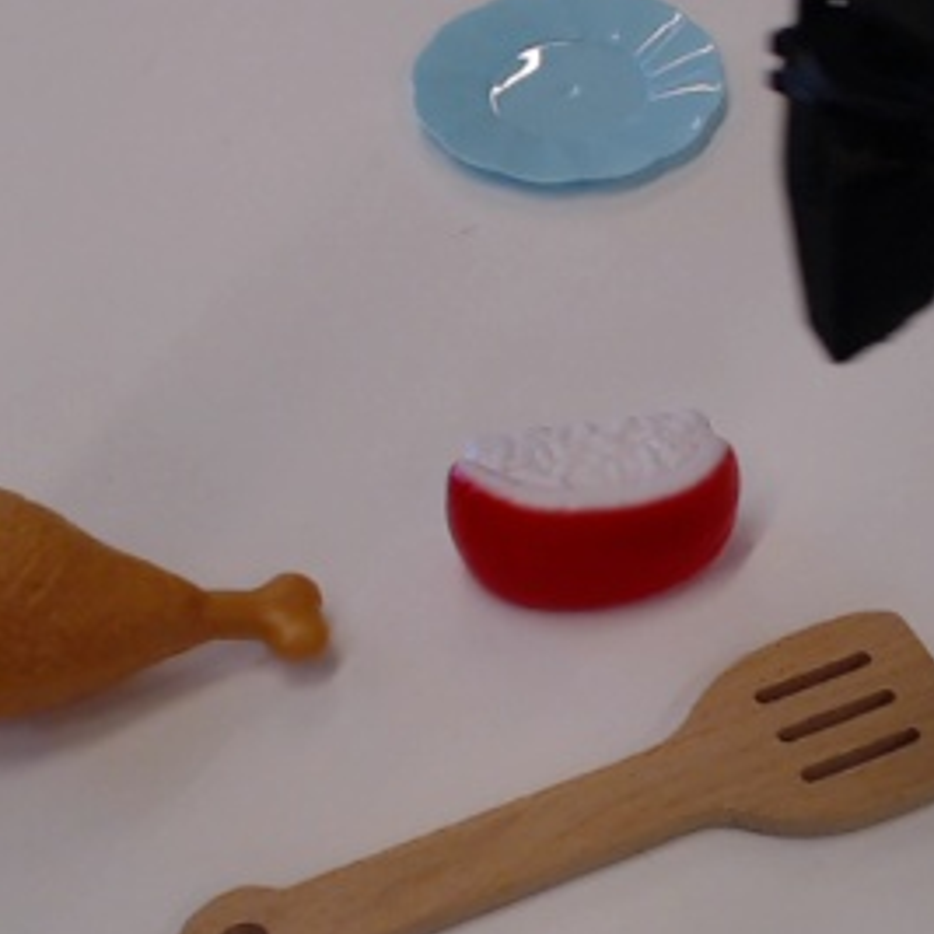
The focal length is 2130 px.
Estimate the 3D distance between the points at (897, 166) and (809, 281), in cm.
2.4
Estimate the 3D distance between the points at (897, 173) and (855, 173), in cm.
1.8
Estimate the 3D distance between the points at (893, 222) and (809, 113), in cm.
2.9
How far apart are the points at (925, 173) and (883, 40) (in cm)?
2.8
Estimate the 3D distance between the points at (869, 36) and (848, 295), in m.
0.04
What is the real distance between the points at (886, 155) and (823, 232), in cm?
1.5
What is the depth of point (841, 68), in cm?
31.2
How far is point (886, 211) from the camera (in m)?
0.33
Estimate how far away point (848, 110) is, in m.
0.31
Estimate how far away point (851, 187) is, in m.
0.32
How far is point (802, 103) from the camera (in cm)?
31.4
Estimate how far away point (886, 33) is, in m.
0.31
